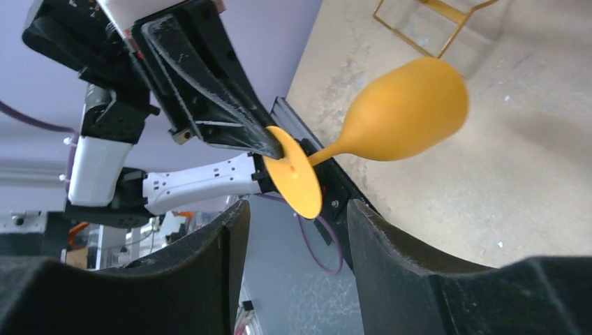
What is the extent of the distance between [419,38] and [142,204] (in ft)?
1.668

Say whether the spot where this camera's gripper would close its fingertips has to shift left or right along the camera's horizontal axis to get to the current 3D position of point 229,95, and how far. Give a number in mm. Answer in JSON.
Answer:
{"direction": "left", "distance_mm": 50}

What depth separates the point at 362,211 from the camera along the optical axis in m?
0.121

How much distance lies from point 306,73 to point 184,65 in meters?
0.530

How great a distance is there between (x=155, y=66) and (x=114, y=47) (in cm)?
8.0

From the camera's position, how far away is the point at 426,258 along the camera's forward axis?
0.075 metres

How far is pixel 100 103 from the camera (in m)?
0.296

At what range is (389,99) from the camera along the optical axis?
9.25 inches

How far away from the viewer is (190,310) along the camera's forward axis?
0.068m

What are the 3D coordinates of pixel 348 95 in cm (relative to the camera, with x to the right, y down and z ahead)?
(8.9, -14.6, 57.2)

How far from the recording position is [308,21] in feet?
2.323

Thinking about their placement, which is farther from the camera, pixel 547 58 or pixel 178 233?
pixel 178 233

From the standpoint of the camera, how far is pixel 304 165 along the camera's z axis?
0.202m

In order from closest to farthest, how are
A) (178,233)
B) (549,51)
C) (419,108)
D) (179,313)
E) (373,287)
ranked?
(179,313)
(373,287)
(419,108)
(549,51)
(178,233)

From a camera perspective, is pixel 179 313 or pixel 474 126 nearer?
pixel 179 313

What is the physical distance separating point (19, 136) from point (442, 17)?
822 mm

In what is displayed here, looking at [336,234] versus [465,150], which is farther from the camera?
[336,234]

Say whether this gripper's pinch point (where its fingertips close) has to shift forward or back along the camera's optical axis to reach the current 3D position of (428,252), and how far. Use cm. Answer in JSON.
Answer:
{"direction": "back", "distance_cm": 6.9}

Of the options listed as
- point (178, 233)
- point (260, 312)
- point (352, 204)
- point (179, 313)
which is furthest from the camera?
point (178, 233)

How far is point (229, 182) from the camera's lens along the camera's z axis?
0.513 meters

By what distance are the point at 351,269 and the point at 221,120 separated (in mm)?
386

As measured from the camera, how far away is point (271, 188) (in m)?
0.536

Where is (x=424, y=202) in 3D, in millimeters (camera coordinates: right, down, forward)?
(171, 41, 421)

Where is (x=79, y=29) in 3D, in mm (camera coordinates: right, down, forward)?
(-176, -113, 236)

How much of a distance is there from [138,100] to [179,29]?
13.9 cm

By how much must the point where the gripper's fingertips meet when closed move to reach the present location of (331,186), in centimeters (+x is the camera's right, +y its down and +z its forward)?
(5.9, 1.2, 43.0)

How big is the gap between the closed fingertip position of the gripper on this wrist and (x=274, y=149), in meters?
0.073
